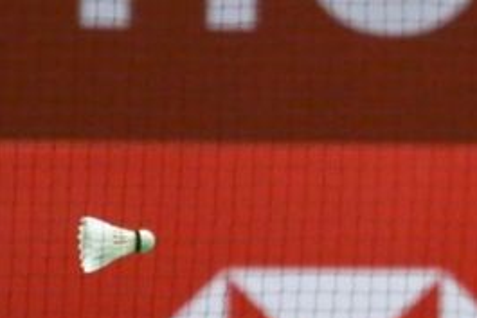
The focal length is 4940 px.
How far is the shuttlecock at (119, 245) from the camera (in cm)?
1229.7
